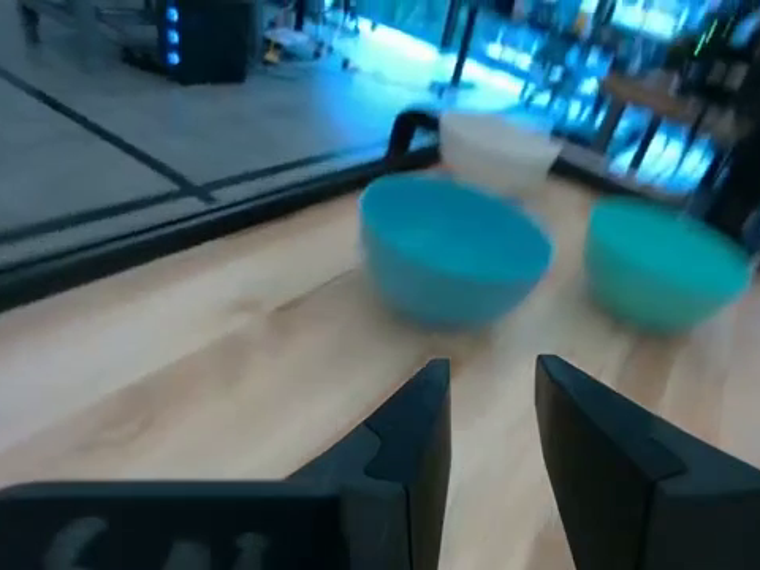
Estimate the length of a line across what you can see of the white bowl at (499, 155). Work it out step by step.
Physical size: about 13.4 cm
Edges: (440, 133), (546, 173)
Size in the image = sqrt((546 - 440)^2 + (173 - 133)^2) = 113 px
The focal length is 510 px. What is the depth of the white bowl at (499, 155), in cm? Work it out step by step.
Distance from the camera = focal length * physical size / size in the image = 510 * 13.4 / 113 = 60.5 cm
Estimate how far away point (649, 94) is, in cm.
180.0
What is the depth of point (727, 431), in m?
0.383
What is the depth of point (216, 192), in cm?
215.6
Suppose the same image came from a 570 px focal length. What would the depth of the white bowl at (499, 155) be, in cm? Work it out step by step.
Distance from the camera = focal length * physical size / size in the image = 570 * 13.4 / 113 = 67.6 cm
